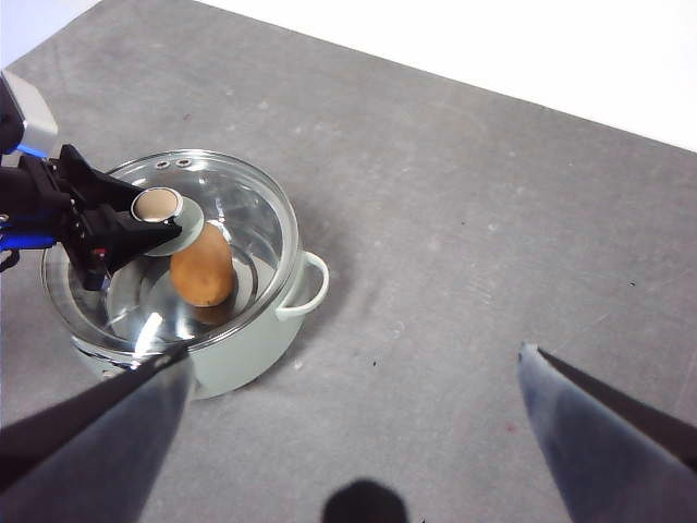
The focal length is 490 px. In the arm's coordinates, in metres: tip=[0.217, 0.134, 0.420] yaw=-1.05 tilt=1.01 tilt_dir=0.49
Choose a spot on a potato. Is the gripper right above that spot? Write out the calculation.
Potato: at (204, 265)
Spot straight below the gripper: below the image
Offset right in the image ≈ -0.137 m
Offset up in the image ≈ 0.232 m
Image right, in the arm's axes = (cos(yaw), sin(yaw)) = (cos(-1.05), sin(-1.05)) = (0.498, -0.867)
Image up, in the arm's axes = (-sin(yaw), cos(yaw)) = (0.867, 0.498)
Move = offset right * image right + offset up * image up = -0.137 * (0.498, -0.867) + 0.232 * (0.867, 0.498) = (0.133, 0.234) m
New position = tip + move = (0.217, 0.134) + (0.133, 0.234) = (0.350, 0.368) m
Length of the move = sqrt(0.133^2 + 0.234^2) = 0.269 m
Lined up (within 0.02 m)? 0.269 >= 0.02, so no
